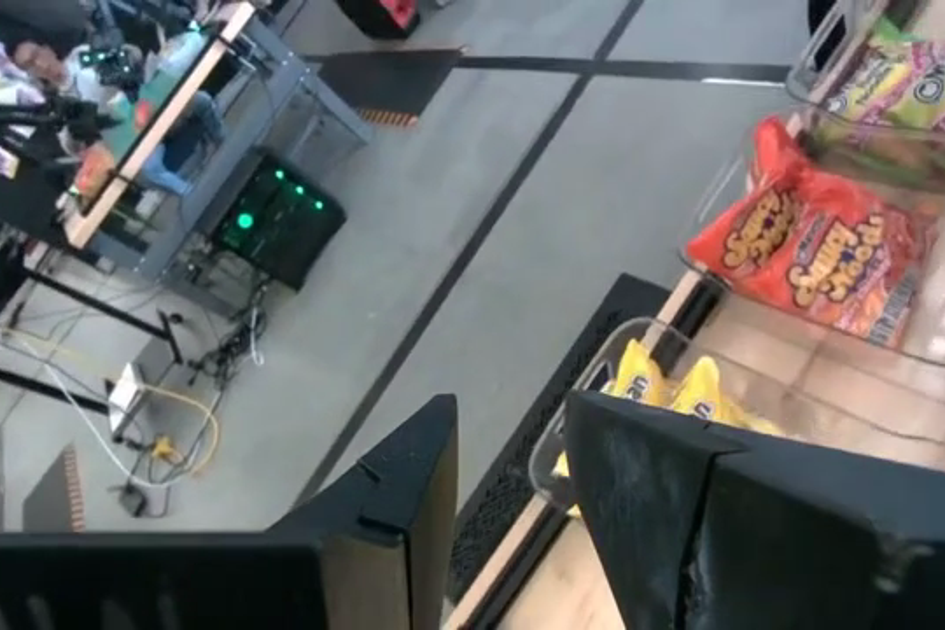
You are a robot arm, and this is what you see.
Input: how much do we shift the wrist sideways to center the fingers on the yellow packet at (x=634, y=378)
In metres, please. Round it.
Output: I'd say 0.13 meters right.
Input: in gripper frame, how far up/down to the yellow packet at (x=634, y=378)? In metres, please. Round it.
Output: Shift 0.14 meters down.
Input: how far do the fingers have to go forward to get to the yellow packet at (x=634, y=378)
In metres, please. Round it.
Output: 0.31 meters from the fingertips.
